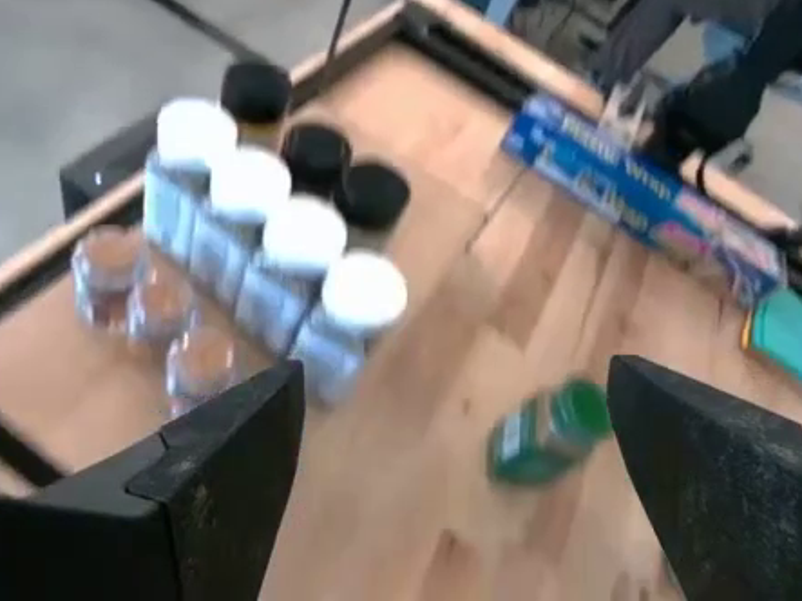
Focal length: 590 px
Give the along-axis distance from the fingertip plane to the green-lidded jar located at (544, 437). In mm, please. Counting only the direction the gripper points, the green-lidded jar located at (544, 437) is ahead of the jaw tips by 233 millimeters.
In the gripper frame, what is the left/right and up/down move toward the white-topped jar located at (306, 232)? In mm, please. The alignment correction needed for the white-topped jar located at (306, 232) in the gripper's frame is 60 millimeters left and 30 millimeters down.
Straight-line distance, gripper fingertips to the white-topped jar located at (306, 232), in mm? The separation between the fingertips and the white-topped jar located at (306, 232) measures 226 millimeters.
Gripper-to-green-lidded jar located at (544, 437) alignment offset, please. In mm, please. Centering the claw on the green-lidded jar located at (544, 437) means moving it 86 millimeters right and 175 millimeters down.
